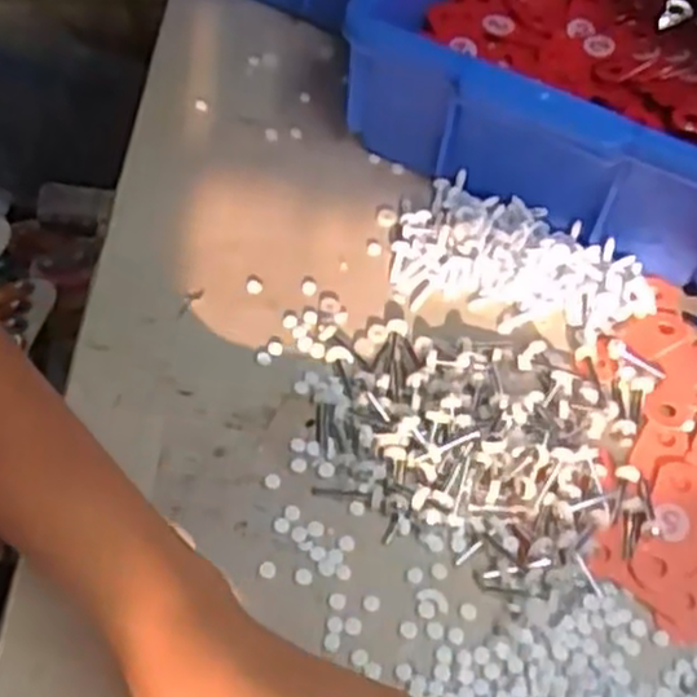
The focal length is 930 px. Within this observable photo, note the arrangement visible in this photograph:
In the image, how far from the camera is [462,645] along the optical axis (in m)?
0.40

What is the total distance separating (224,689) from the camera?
296 millimetres

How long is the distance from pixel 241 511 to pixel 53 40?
770mm

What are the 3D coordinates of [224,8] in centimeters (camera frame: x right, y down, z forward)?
(-8.2, -22.7, 62.2)

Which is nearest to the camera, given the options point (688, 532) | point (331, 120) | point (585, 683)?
point (585, 683)

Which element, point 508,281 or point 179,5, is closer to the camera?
point 508,281

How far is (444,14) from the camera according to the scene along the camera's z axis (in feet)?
1.82

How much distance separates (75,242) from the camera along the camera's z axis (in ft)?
3.63

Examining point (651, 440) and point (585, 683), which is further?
point (651, 440)

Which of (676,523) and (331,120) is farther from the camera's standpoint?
(331,120)

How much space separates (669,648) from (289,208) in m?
0.30

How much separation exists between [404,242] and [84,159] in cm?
67.7

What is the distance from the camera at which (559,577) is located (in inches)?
16.26

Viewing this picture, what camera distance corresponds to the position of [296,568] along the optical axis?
1.365 feet

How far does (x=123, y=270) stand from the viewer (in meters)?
0.50

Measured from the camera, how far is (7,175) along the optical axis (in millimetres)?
1135

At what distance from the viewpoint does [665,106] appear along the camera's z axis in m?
0.55

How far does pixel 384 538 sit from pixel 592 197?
219mm

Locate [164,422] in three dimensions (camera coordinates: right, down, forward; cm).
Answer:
(-8.8, 3.5, 45.1)

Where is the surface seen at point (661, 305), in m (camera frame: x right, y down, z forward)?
(0.175, -0.024, 0.519)

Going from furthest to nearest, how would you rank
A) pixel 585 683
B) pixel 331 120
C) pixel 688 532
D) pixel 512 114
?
pixel 331 120 → pixel 512 114 → pixel 688 532 → pixel 585 683

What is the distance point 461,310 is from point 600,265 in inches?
3.21

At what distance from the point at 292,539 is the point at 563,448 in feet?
0.44
